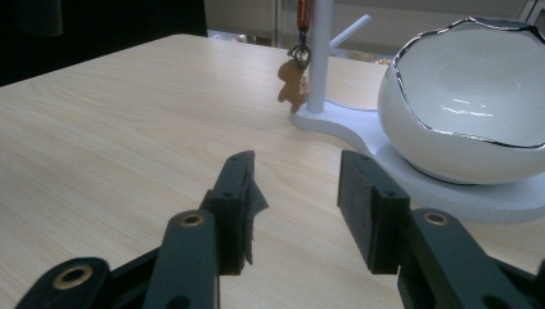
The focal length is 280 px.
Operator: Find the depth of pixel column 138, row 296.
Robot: 6.1 centimeters or so.
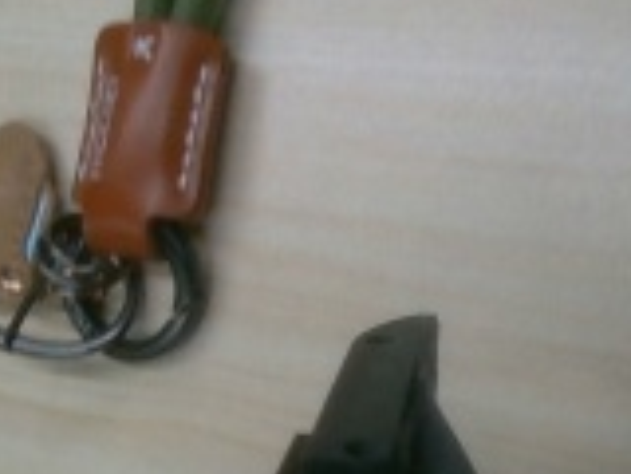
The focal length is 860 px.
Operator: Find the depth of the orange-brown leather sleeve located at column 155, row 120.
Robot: 16.1 centimeters or so.
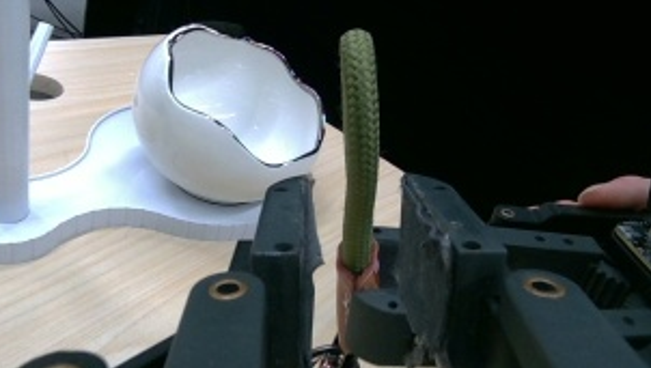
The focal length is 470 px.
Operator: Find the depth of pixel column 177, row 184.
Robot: 31.2 centimeters or so.
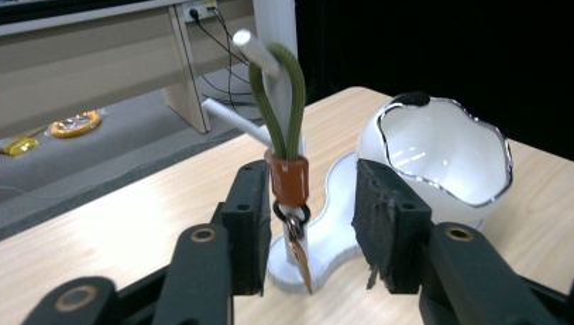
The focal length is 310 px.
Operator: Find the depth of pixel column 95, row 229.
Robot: 34.3 centimeters or so.
